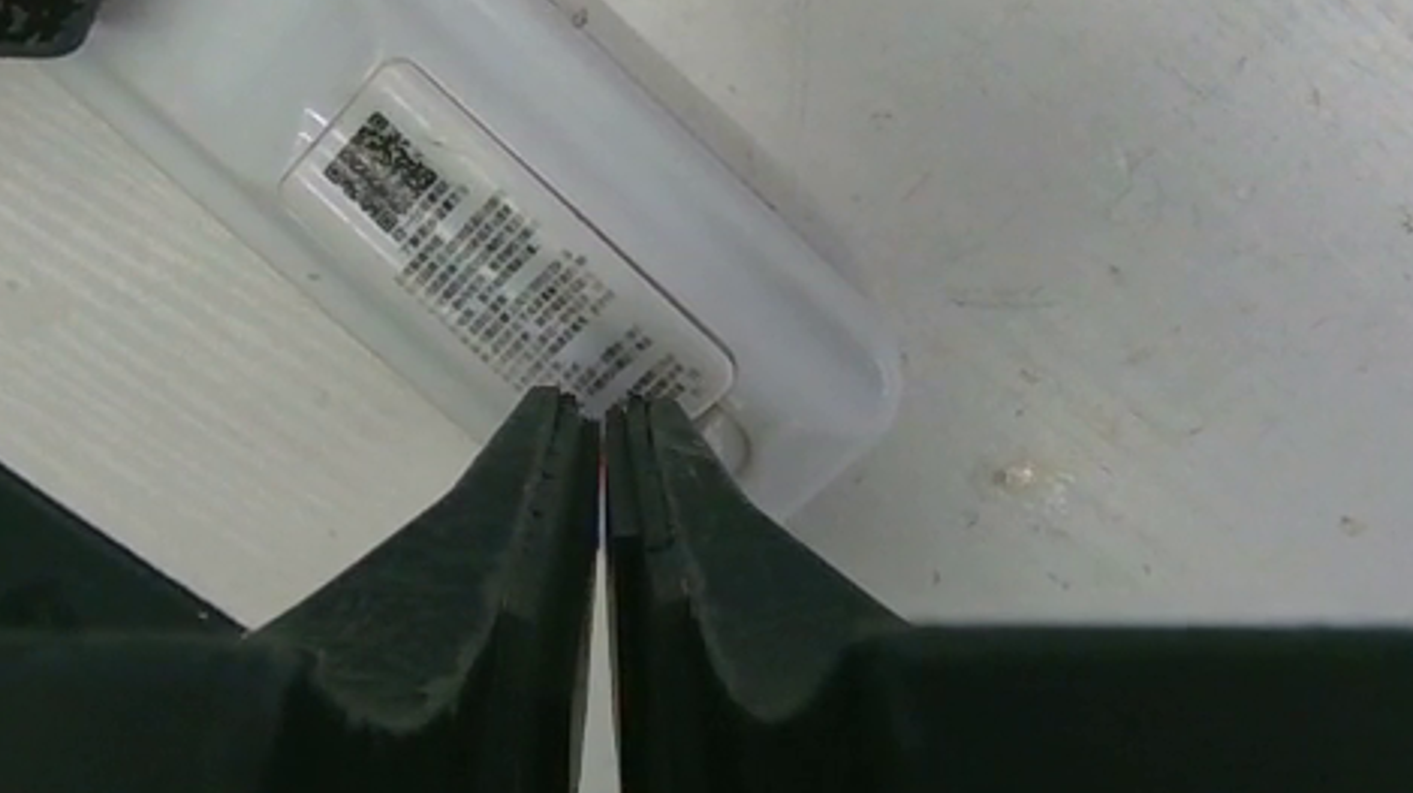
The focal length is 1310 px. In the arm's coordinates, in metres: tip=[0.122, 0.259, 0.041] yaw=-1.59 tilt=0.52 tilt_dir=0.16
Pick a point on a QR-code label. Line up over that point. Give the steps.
QR-code label: pixel (531, 290)
Spot straight below the gripper: (607, 367)
Gap right in the picture ≈ -0.009 m
Gap up in the picture ≈ 0.010 m
Picture right, in the arm's axes = (cos(yaw), sin(yaw)) = (cos(-1.59), sin(-1.59)) = (-0.019, -1.000)
Picture up, in the arm's axes = (-sin(yaw), cos(yaw)) = (1.000, -0.019)
Move = gap right * picture right + gap up * picture up = -0.009 * (-0.019, -1.000) + 0.010 * (1.000, -0.019) = (0.010, 0.009) m
New position = tip + move = (0.122, 0.259) + (0.010, 0.009) = (0.132, 0.268) m
Length of the move = sqrt(0.010^2 + 0.009^2) = 0.013 m
Already lined up (within 0.02 m)? 0.013 < 0.02, so yes
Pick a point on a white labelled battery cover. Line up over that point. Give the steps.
White labelled battery cover: pixel (326, 58)
Spot straight below the gripper: (607, 367)
Gap right in the picture ≈ -0.033 m
Gap up in the picture ≈ 0.036 m
Picture right, in the arm's axes = (cos(yaw), sin(yaw)) = (cos(-1.59), sin(-1.59)) = (-0.019, -1.000)
Picture up, in the arm's axes = (-sin(yaw), cos(yaw)) = (1.000, -0.019)
Move = gap right * picture right + gap up * picture up = -0.033 * (-0.019, -1.000) + 0.036 * (1.000, -0.019) = (0.037, 0.032) m
New position = tip + move = (0.122, 0.259) + (0.037, 0.032) = (0.159, 0.291) m
Length of the move = sqrt(0.037^2 + 0.032^2) = 0.049 m
Already lined up (within 0.02 m)? 0.049 >= 0.02, so no
